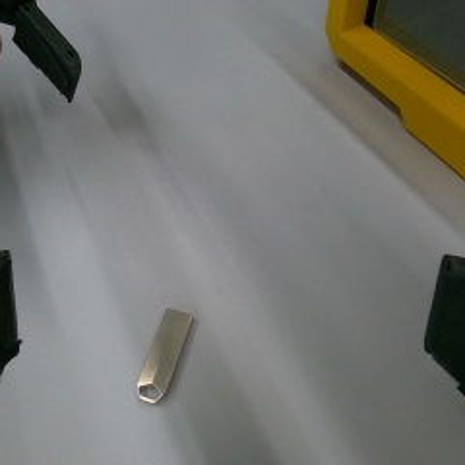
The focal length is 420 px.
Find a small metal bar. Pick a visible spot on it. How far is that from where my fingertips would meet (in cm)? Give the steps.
Where the fingertips would meet: pixel (210, 256), depth ~ 11.2 cm
Small metal bar: pixel (177, 320), depth ~ 17.9 cm
Forward = object depth - fingertip depth = 17.9 - 11.2 = 6.7 cm
Right of the fingertips ~ -0.9 cm
Down from the fingertips ~ 3.1 cm
Total distance = sqrt(forward**2 + right**2 + down**2) = sqrt(6.7**2 + (-0.9)**2 + 3.1**2) = 7.4 cm
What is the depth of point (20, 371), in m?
0.18
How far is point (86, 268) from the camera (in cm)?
20.5
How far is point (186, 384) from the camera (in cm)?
16.7
